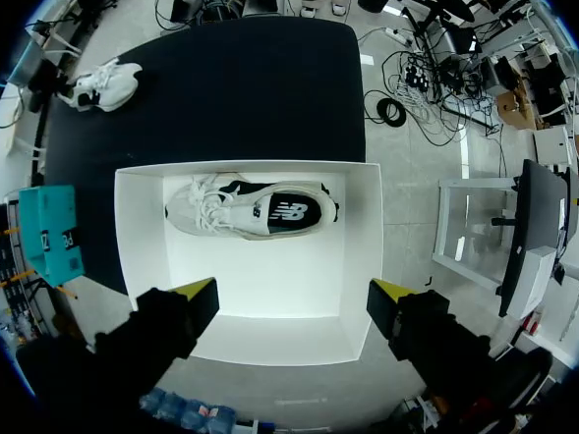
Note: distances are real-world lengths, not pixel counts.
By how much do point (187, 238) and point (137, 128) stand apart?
0.947 feet

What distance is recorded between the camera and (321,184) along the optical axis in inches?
14.13

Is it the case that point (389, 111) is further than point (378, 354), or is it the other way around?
point (378, 354)

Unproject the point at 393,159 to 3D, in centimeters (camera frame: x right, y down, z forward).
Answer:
(63.2, -34.4, 111.0)

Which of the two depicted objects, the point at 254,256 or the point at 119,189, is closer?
the point at 119,189

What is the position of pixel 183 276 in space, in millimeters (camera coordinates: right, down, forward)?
(-225, 128, 387)

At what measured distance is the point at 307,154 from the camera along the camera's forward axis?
1.191ft

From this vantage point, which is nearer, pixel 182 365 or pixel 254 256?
pixel 254 256

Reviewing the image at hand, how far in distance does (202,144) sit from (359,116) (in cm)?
31.1

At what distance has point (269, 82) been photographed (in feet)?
1.13

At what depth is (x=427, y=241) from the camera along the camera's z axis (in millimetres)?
1174

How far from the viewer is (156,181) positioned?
0.34 metres

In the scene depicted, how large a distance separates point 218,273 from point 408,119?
1.37 m

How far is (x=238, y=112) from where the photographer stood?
13.84 inches

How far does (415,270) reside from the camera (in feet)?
3.93

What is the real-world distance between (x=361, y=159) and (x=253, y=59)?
1.007ft

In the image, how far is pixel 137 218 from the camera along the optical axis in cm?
28.7
